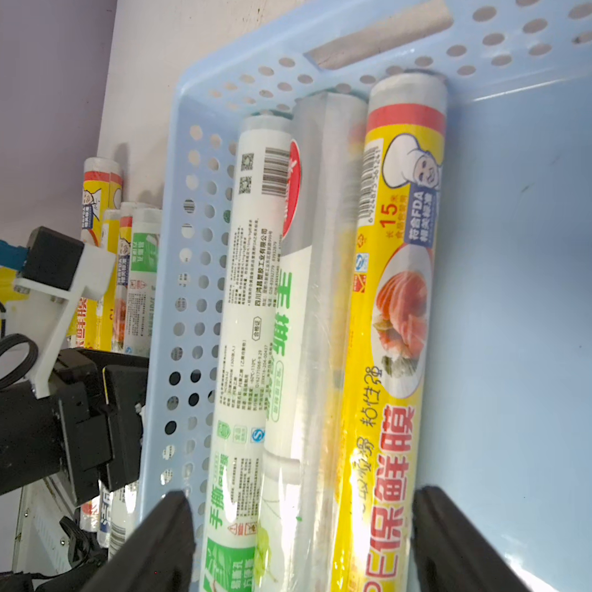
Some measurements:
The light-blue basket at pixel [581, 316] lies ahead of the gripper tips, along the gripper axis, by 7.7 cm.
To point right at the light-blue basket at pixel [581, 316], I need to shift 11.9 cm right and 1.0 cm up.
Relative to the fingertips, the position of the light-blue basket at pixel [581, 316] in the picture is higher.
